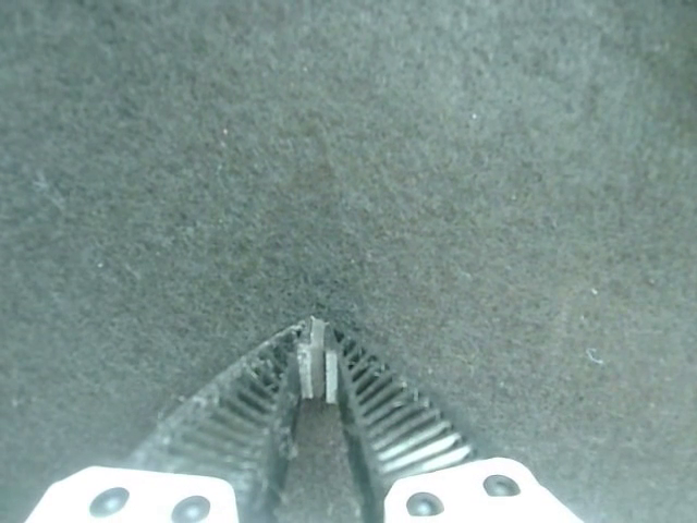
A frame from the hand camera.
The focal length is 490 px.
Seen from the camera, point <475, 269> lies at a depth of 136 millimetres.
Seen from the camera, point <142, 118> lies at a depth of 132 millimetres.
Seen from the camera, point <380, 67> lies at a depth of 129 millimetres.
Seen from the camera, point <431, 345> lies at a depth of 138 millimetres.
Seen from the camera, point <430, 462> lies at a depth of 102 millimetres.
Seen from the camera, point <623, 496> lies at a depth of 124 millimetres.
